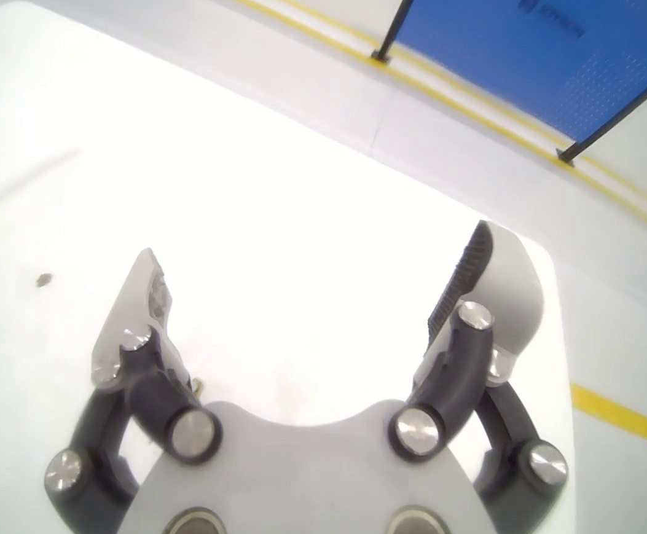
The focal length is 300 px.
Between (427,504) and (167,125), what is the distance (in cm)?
45.3

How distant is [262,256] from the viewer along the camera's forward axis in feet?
1.101

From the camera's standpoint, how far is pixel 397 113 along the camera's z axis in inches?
63.43

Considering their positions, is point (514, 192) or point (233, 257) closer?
point (233, 257)

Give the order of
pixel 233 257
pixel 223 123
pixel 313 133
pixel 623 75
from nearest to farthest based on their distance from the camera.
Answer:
pixel 233 257 < pixel 223 123 < pixel 313 133 < pixel 623 75

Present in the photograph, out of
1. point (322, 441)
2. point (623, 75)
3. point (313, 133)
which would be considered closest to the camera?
point (322, 441)

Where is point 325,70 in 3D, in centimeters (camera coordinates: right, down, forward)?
(1.4, -114.9, 159.9)

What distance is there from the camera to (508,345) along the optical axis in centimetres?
8.5

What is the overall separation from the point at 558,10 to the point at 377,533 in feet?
7.435

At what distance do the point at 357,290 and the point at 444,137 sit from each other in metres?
1.645

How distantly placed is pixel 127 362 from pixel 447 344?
0.085m

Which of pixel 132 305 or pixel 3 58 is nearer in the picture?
pixel 132 305

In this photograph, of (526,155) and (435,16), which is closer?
(435,16)

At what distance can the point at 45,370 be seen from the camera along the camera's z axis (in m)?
0.236

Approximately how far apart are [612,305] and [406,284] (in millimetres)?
1811

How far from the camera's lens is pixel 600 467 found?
1.138 meters

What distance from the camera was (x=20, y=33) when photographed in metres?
0.350

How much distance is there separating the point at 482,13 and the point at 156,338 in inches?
86.55

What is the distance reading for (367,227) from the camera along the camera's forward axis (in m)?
0.398

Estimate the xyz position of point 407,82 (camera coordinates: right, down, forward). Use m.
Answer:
(0.545, -1.180, 1.767)

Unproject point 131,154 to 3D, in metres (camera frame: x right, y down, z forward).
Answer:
(-0.235, -0.136, 0.337)

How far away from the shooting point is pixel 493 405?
3.27 inches

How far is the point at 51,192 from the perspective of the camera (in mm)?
290
